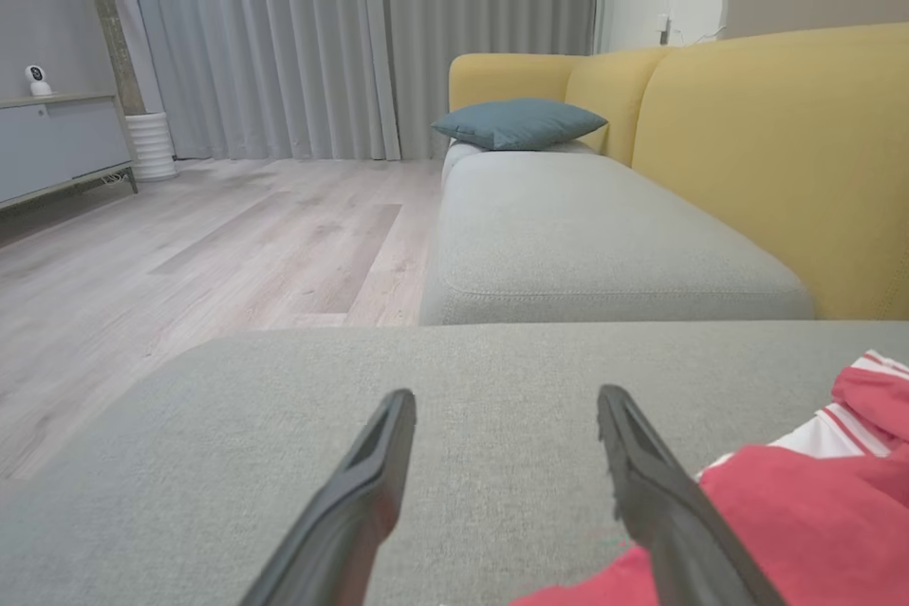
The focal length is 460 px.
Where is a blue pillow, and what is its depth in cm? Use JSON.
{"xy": [518, 121], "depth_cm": 159.3}
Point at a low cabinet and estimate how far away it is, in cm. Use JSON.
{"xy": [11, 153], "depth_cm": 174.1}
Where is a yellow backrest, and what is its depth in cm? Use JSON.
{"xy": [845, 161], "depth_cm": 65.2}
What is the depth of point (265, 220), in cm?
207.8
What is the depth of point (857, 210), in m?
0.631
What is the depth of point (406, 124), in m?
3.457
